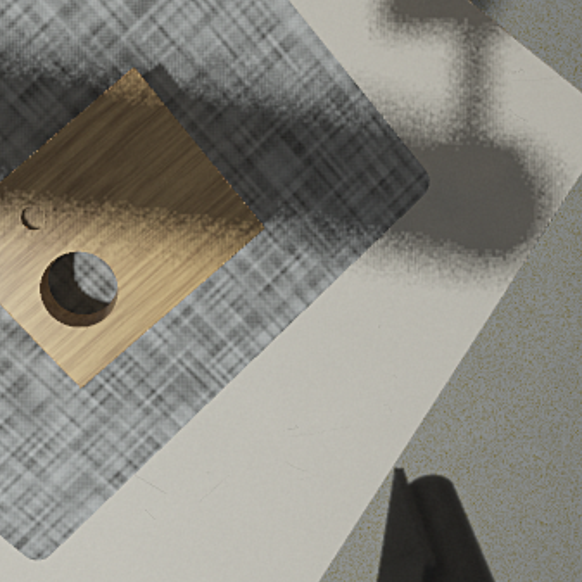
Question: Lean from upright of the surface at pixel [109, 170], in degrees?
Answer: Roughly 90 degrees.

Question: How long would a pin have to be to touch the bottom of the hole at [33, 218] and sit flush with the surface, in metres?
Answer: Roughly 0.006 metres.

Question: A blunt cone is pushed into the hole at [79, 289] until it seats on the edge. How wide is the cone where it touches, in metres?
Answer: Roughly 0.042 metres.

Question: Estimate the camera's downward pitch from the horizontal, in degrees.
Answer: Roughly 75 degrees.

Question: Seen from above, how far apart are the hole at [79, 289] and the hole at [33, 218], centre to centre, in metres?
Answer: Roughly 0.045 metres.

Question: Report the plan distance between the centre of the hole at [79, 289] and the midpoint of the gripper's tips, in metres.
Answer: Roughly 0.025 metres.

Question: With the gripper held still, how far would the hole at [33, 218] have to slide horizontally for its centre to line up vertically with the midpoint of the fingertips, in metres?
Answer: Roughly 0.062 metres.

